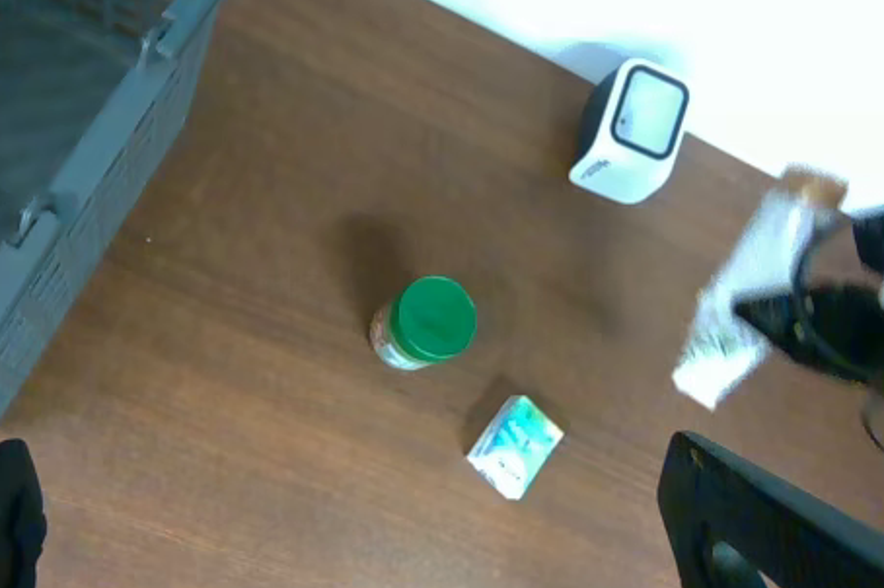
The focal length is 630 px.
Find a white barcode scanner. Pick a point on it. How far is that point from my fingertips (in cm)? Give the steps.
Where the fingertips would meet: at (349, 472), depth ≈ 9.5 cm
White barcode scanner: at (639, 100), depth ≈ 64.2 cm
Ahead = object depth − fingertip depth = 64.2 − 9.5 = 54.7 cm
Right of the fingertips ≈ 29.0 cm
Down from the fingertips ≈ -18.6 cm
Straight-line distance = √(ahead² + right² + down²) = √(54.7² + 29.0² + (-18.6)²) = 64.6 cm
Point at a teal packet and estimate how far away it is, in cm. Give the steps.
Position in the image: (518, 441)
Edge pixels: (490, 481), (542, 411)
Apparent span = √((542 − 490)² + (481 − 411)²) = 87 px
True span ≈ 7.6 cm
Depth = focal length × true span ÷ apparent span = 630 × 7.6 ÷ 87 = 55.0 cm
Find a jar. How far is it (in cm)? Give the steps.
Position in the image: (423, 326)
Edge pixels: (399, 296), (450, 357)
Apparent span = √((450 − 399)² + (357 − 296)²) = 80 px
True span ≈ 6.3 cm
Depth = focal length × true span ÷ apparent span = 630 × 6.3 ÷ 80 = 49.6 cm
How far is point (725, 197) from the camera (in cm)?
73.8
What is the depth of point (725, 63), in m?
0.66
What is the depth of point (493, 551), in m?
0.54
